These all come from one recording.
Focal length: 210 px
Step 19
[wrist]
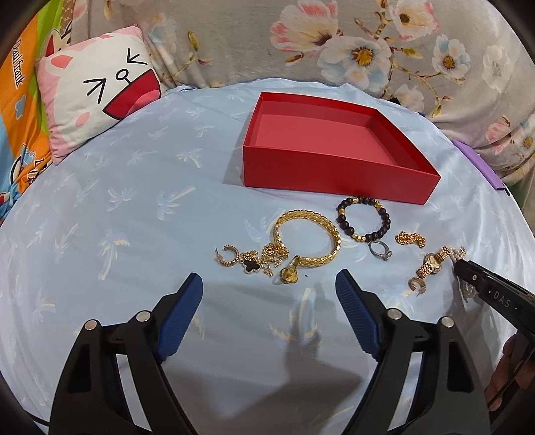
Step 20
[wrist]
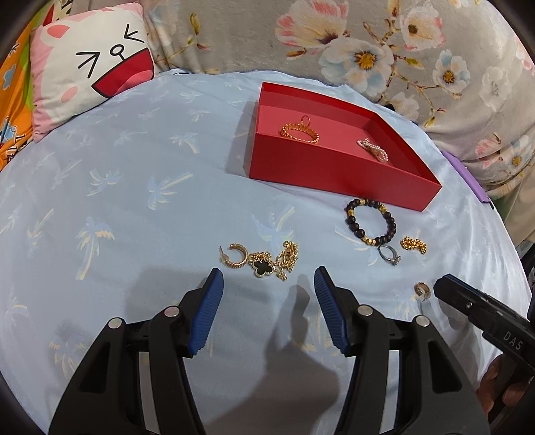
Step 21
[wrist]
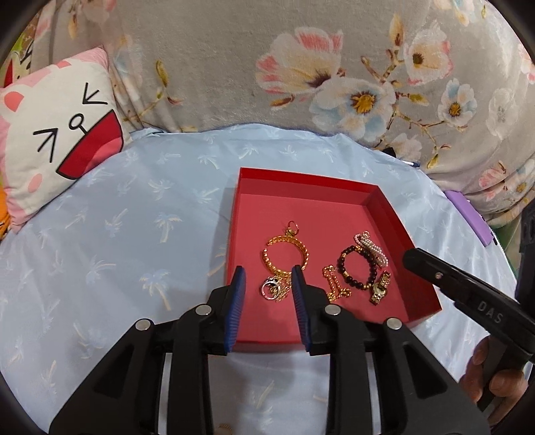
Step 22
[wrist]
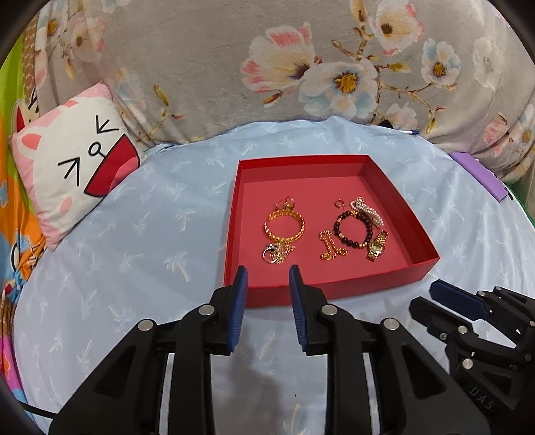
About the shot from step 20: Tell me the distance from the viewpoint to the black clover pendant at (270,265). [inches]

5.5 inches, roughly.

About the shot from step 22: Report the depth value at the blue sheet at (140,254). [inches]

10.6 inches from the camera.

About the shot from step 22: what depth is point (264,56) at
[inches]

Roughly 14.5 inches from the viewpoint.

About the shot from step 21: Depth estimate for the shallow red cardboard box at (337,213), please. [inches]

That's 12.9 inches.

